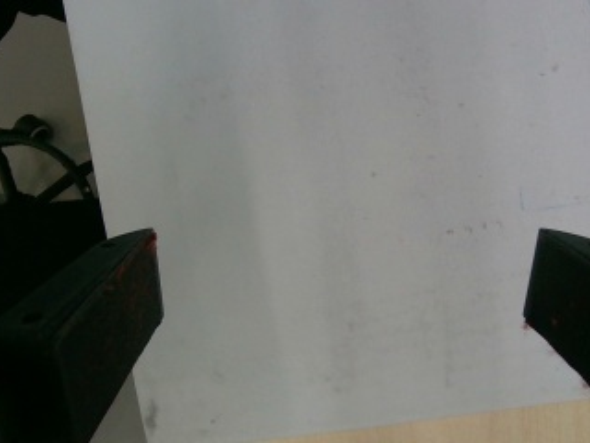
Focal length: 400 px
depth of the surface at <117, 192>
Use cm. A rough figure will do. Around 28 centimetres.
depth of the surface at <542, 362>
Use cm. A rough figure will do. Around 27 centimetres.
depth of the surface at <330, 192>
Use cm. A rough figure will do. Around 27 centimetres.
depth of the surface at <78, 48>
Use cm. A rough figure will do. Around 27 centimetres.
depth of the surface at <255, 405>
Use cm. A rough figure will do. Around 29 centimetres.
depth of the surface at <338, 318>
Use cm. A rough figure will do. Around 28 centimetres.
